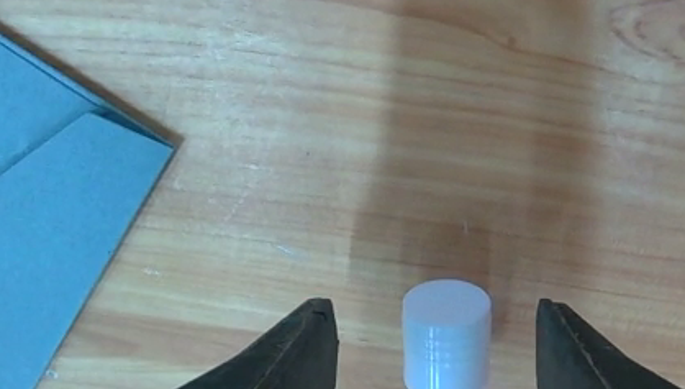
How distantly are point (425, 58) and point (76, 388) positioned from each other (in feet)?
0.41

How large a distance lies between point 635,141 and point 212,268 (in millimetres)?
100

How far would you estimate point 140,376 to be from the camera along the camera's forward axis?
0.613ft

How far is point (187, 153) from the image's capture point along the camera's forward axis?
0.16 meters

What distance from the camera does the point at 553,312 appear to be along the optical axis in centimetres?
12.7

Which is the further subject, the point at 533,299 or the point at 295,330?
the point at 533,299

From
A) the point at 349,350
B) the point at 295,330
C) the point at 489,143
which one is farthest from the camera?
the point at 349,350

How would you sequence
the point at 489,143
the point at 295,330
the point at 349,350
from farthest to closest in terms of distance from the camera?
the point at 349,350 → the point at 489,143 → the point at 295,330

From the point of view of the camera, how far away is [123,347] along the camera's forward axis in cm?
18.4

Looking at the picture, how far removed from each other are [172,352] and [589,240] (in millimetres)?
106

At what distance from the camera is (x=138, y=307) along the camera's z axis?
0.18 m

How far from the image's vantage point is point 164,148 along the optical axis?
0.16 metres

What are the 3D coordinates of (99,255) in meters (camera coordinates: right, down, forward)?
(-0.055, 0.014, 0.171)

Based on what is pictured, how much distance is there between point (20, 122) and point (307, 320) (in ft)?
0.26

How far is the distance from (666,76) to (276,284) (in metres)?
0.10

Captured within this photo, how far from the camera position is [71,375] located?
0.622 ft

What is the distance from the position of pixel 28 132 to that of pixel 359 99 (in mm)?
71

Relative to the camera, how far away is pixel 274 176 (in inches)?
6.23

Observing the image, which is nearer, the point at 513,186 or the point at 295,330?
the point at 295,330

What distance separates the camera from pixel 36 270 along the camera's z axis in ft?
0.57

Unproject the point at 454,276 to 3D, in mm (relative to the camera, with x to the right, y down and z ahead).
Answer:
(27, 19, 162)

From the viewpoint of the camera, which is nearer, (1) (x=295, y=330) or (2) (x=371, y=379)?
(1) (x=295, y=330)

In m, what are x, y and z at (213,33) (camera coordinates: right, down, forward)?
(-0.025, -0.032, 0.147)
